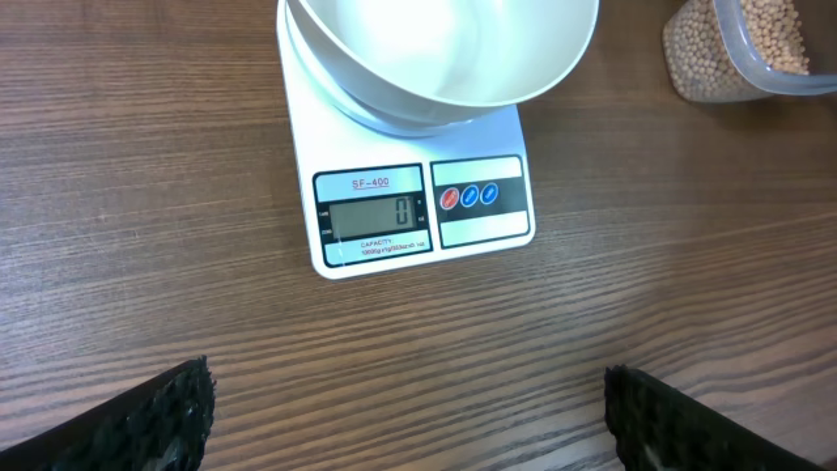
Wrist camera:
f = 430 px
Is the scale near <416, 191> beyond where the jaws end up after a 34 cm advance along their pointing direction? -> No.
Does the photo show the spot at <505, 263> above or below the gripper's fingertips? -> Above.
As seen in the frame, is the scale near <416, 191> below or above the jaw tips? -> Above.
